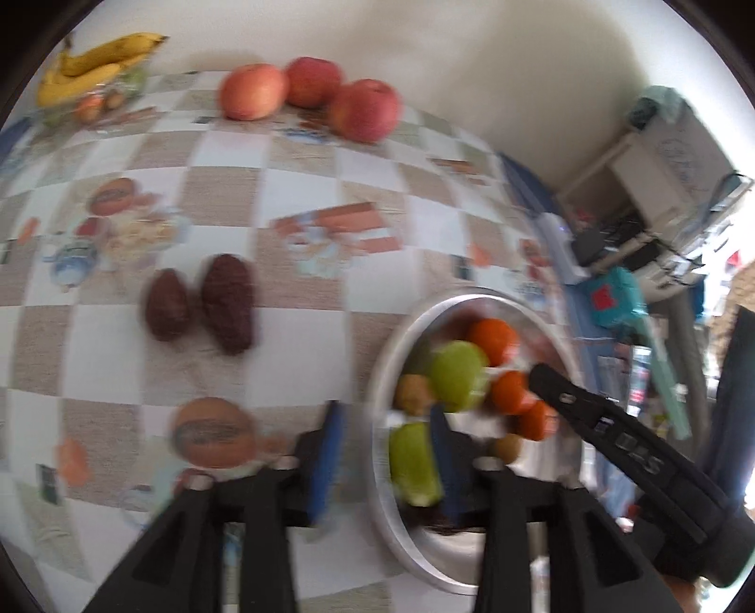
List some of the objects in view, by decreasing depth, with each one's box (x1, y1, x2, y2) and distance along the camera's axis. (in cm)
1. teal box: [582, 267, 647, 329]; 33.7 cm
2. red apple: [327, 79, 402, 143]; 22.7 cm
3. orange fruit: [468, 318, 520, 367]; 20.4 cm
4. orange fruit: [517, 400, 559, 441]; 20.2 cm
5. orange fruit: [491, 371, 537, 415]; 19.9 cm
6. small brown fruit: [492, 434, 523, 464]; 18.7 cm
7. green fruit: [430, 340, 489, 412]; 17.5 cm
8. small brown fruit: [395, 374, 436, 417]; 17.0 cm
9. round metal tray: [365, 288, 584, 594]; 14.4 cm
10. green fruit: [389, 422, 443, 507]; 14.1 cm
11. small brown fruit: [200, 254, 253, 355]; 13.4 cm
12. small brown fruit: [144, 269, 192, 341]; 11.8 cm

